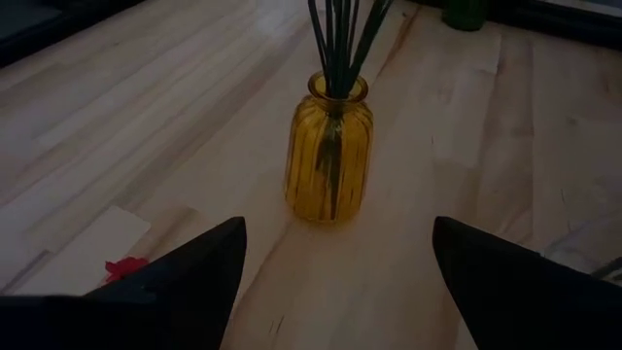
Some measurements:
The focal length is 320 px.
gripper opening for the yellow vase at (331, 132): 5.7 cm
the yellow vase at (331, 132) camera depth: 20.4 cm
